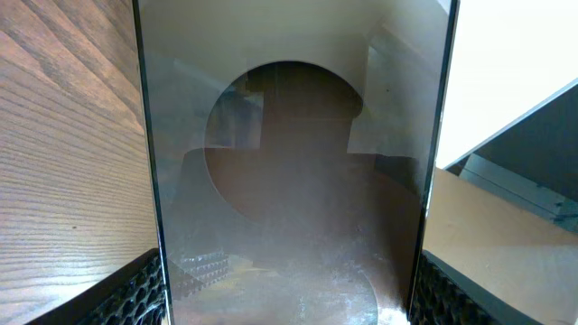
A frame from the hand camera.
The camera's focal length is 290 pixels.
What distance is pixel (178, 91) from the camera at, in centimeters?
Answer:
7.4 cm
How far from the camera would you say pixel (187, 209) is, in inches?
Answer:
3.3 in
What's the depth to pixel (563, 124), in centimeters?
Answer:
55.3 cm
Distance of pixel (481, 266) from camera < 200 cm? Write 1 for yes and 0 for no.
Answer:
1
